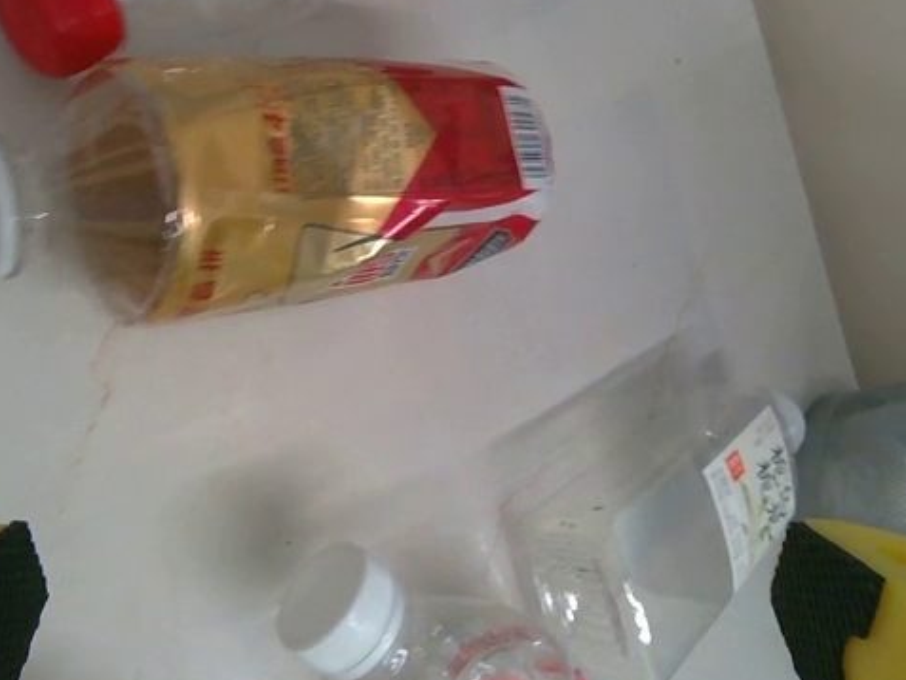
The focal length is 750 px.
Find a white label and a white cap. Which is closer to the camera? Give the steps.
White label: pixel (751, 477), depth ≈ 32.5 cm
White cap: pixel (344, 601), depth ≈ 19.0 cm
Comparison: 19.0 < 32.5
Answer: white cap
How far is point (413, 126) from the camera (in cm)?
20.6
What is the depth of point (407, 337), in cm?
27.8
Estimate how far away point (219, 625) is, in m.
0.212
